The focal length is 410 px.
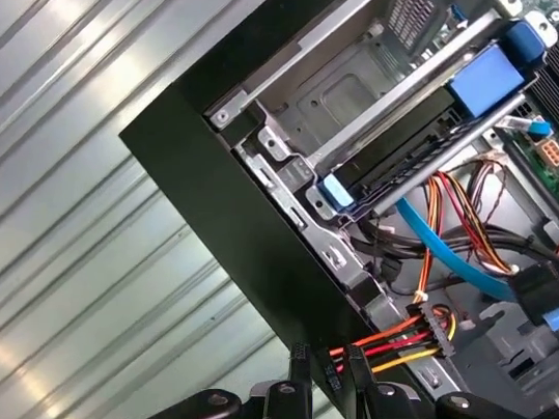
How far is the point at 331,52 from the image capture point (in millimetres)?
310

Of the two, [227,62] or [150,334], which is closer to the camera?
[227,62]

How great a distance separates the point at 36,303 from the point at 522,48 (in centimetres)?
43.5

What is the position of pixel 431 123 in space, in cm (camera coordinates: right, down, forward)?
(7.1, -4.0, 18.7)

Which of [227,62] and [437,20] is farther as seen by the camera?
[437,20]

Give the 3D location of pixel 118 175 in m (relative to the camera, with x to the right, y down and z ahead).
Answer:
(-0.146, -0.031, 0.377)

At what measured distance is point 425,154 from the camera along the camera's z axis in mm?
191

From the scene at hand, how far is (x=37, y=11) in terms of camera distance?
37.1cm

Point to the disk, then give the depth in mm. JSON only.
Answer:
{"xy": [400, 151], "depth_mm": 189}

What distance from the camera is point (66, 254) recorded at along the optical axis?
39.0 cm

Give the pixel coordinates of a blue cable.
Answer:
(442,250)

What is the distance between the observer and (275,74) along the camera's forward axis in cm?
18.0

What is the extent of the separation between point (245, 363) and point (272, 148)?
0.247 m

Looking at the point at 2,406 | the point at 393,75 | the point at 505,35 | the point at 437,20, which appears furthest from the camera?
the point at 2,406

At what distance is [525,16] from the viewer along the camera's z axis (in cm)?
17.2

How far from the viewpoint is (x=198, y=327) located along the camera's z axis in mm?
377

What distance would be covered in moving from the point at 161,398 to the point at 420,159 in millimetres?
330

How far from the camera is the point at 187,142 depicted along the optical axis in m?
0.182

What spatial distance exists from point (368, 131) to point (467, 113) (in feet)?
0.148
